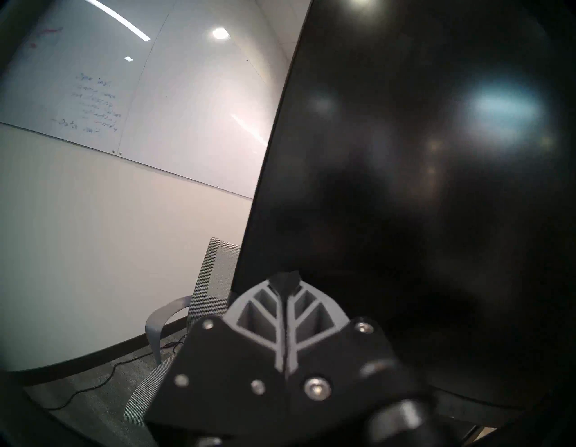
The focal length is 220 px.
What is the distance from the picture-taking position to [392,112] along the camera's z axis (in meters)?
0.095

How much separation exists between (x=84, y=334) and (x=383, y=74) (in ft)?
5.303

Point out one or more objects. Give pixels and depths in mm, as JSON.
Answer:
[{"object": "grey chair", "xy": [215, 281], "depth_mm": 894}]

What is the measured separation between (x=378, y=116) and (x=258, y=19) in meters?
2.698

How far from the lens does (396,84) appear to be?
94 millimetres

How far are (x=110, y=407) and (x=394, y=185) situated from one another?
1.495m

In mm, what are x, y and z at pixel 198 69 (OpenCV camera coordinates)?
(-624, -1080, 1397)

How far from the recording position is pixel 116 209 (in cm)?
108.8

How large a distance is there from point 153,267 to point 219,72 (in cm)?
154.6

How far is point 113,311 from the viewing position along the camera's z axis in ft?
3.757

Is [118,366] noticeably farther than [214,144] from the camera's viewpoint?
No

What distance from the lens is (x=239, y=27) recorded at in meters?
1.673

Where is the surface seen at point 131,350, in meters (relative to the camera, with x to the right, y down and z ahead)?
(-1.038, 0.858, 1.264)

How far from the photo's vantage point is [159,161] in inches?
50.31

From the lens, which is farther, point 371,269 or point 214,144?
point 214,144

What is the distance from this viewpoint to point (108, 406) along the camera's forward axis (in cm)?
78.7

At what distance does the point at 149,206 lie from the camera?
4.190ft

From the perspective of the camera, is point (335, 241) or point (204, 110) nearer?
point (335, 241)
